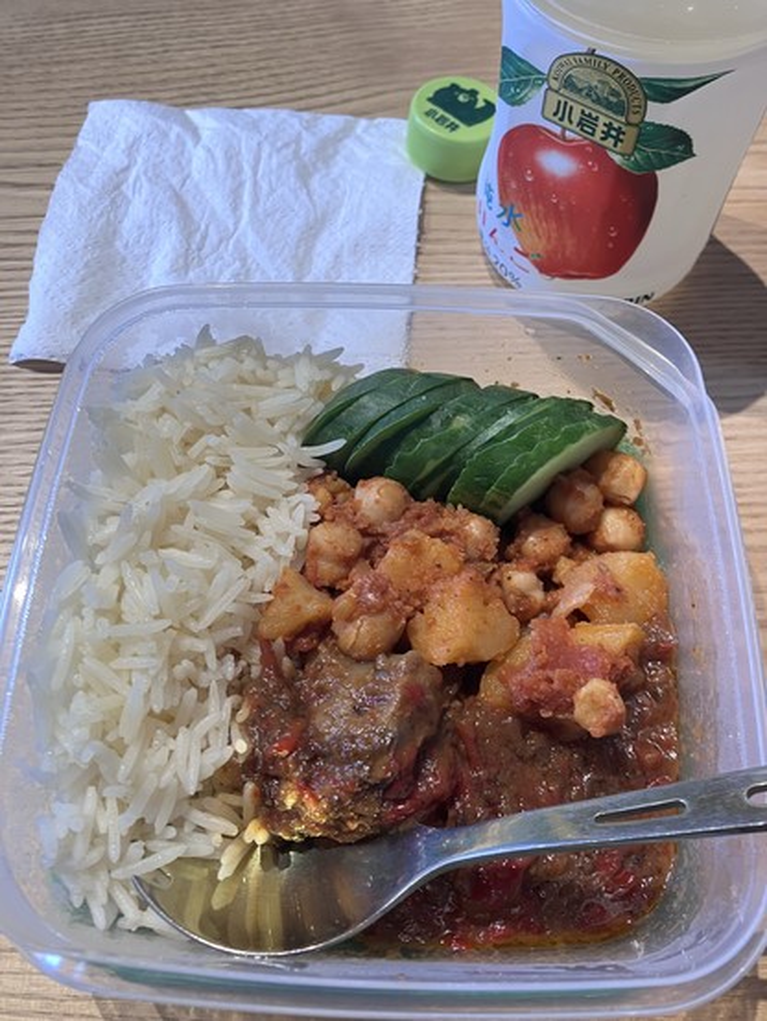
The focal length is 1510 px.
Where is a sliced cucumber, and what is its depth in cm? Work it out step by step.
Pixel: (539, 461)
Opposite edges: (467, 505), (613, 417)
Apparent size = sqrt((613 - 467)**2 + (505 - 417)**2) = 170 px
Real size ~ 4.4 cm
Distance = focal length * real size / apparent size = 1510 * 4.4 / 170 = 39.1 cm
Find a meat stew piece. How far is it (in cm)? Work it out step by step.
Pixel: (347, 743)
Opposite edges: (244, 773), (443, 715)
Apparent size = sqrt((443 - 244)**2 + (773 - 715)**2) = 207 px
Real size ~ 4.9 cm
Distance = focal length * real size / apparent size = 1510 * 4.9 / 207 = 35.7 cm
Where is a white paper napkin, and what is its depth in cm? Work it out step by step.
Pixel: (214, 211)
Opposite edges: (37, 244), (421, 174)
Apparent size = sqrt((421 - 37)**2 + (244 - 174)**2) = 390 px
Real size ~ 12.6 cm
Distance = focal length * real size / apparent size = 1510 * 12.6 / 390 = 48.8 cm
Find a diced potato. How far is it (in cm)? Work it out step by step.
Pixel: (463, 621)
Opposite edges: (408, 633), (515, 618)
Apparent size = sqrt((515 - 408)**2 + (633 - 618)**2) = 108 px
Real size ~ 2.7 cm
Distance = focal length * real size / apparent size = 1510 * 2.7 / 108 = 37.8 cm
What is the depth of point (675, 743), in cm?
37.8
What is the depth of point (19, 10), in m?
0.553
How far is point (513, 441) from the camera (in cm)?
38.8
